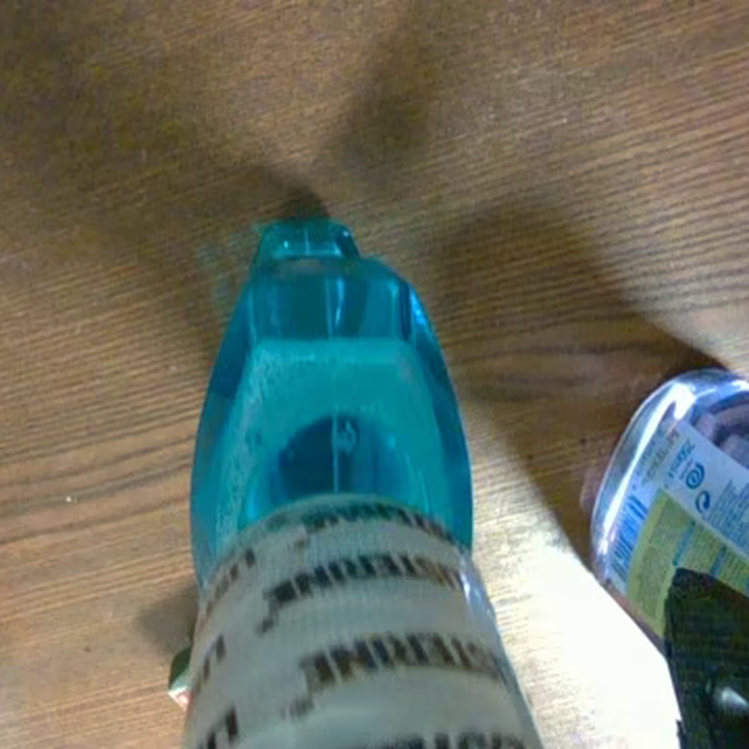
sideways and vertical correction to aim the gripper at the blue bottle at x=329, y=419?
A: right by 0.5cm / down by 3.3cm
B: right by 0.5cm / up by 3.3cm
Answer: B: right by 0.5cm / up by 3.3cm
